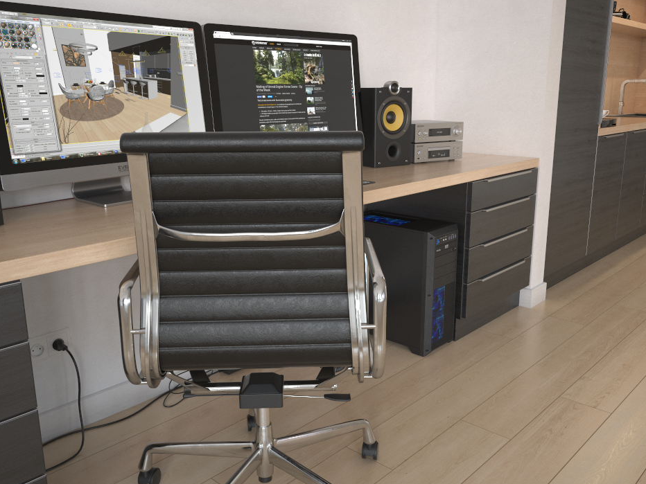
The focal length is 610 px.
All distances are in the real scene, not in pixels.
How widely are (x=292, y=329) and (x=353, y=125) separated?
1.32 m

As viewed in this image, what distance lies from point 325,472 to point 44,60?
53.6 inches

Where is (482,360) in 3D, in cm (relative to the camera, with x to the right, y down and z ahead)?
(65, 48, 248)

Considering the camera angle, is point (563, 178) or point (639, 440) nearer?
point (639, 440)

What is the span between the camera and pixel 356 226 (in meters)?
1.29

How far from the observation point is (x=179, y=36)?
76.4 inches

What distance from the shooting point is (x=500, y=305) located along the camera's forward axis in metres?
2.95

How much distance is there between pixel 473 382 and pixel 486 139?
1327 mm

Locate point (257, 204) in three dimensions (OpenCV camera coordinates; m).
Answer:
(-0.13, -0.08, 1.27)

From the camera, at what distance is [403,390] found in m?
2.24

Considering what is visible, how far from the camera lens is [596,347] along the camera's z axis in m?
2.59

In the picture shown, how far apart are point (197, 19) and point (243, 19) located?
0.68 feet

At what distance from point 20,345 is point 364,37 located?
2039 millimetres

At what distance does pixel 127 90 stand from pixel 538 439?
1643 mm

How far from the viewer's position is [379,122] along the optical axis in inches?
99.5

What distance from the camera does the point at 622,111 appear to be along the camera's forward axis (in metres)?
5.42

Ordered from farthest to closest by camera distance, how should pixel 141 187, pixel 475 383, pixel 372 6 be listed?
pixel 372 6 > pixel 475 383 > pixel 141 187

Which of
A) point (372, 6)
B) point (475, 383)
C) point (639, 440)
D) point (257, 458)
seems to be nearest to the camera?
point (257, 458)

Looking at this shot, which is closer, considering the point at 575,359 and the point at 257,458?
the point at 257,458

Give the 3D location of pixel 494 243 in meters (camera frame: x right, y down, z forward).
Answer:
(0.76, 0.01, 2.70)

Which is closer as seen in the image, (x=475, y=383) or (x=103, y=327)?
(x=103, y=327)

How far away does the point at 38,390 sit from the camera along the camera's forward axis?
75.0 inches

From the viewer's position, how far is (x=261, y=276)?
136cm
